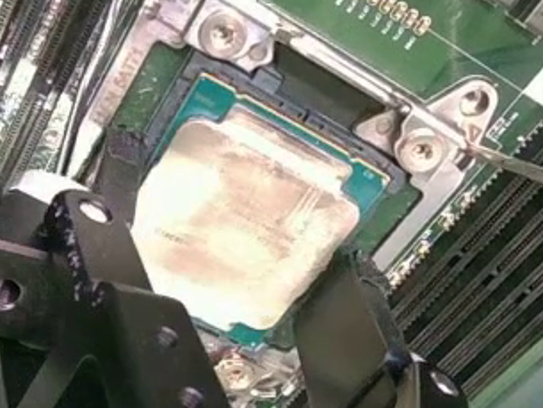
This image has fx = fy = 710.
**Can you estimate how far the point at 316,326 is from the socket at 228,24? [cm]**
About 6.3 cm

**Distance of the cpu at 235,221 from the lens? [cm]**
About 14.7 cm

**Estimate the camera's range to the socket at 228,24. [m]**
About 0.129 m

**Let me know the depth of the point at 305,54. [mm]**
About 134 mm

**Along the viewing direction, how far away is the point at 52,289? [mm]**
About 102 mm

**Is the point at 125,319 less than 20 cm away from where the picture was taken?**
Yes

